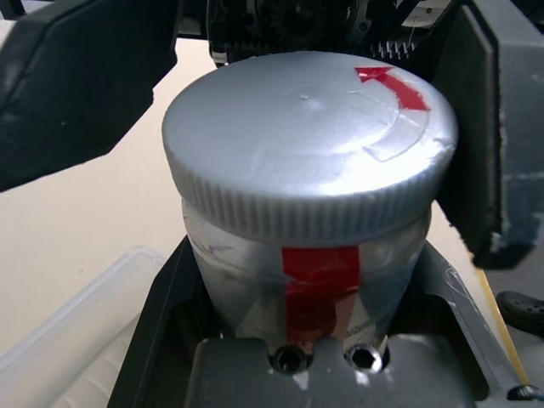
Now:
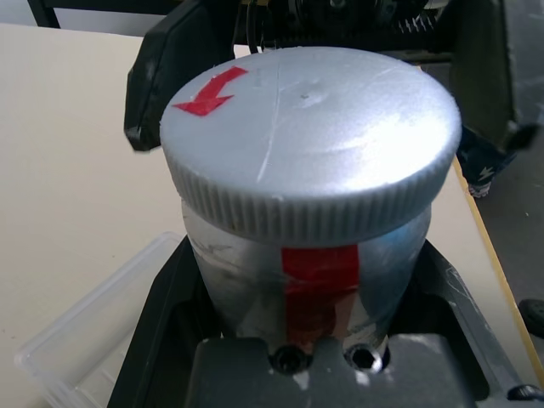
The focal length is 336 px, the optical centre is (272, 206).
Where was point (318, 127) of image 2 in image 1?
moved
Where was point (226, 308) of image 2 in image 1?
on the gripper
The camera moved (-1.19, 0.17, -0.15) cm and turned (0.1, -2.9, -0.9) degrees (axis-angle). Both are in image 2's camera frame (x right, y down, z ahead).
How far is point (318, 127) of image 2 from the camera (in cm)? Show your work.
In image 1: it moved, so can't triangulate
Depth ≈ 6.3 cm
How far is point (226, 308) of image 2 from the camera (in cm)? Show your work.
In image 1: it moves with the camera, so can't triangulate
Depth ≈ 8.2 cm
